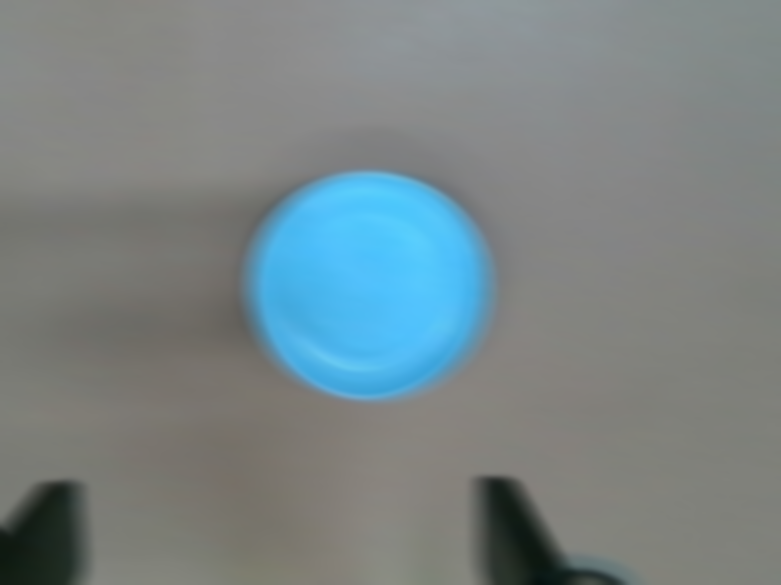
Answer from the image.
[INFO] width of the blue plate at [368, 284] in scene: 7.8 inches
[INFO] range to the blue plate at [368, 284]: 23.0 inches
